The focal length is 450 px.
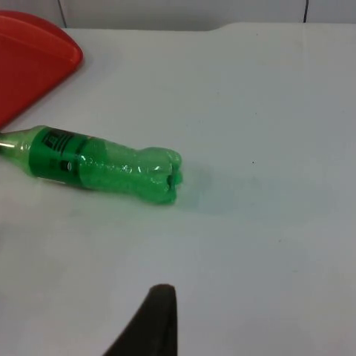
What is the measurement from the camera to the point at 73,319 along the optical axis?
0.411 metres

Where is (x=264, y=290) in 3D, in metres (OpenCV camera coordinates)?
(0.081, 0.104, 0.415)

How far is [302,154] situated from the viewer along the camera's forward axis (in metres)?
0.530

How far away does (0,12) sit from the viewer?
2.420 feet

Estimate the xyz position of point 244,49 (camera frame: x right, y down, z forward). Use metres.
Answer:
(0.100, -0.193, 0.684)

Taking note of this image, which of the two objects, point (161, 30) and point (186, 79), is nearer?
point (186, 79)

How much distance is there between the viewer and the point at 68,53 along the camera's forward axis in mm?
674

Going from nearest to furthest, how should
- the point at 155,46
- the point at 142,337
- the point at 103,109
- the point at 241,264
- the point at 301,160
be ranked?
the point at 142,337 < the point at 241,264 < the point at 301,160 < the point at 103,109 < the point at 155,46

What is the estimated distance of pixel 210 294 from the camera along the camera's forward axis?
0.416 meters

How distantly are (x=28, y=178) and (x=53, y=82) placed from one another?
0.551ft

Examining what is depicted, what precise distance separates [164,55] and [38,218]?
1.066ft

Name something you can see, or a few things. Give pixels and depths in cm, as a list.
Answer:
- tray (12, 67): 67.9 cm

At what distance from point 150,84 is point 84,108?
0.099 meters

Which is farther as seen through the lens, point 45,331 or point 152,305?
point 45,331

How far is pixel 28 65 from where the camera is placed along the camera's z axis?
68.1 centimetres

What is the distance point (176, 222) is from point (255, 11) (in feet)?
1.361

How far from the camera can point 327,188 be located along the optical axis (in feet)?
1.611

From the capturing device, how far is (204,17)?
29.13 inches
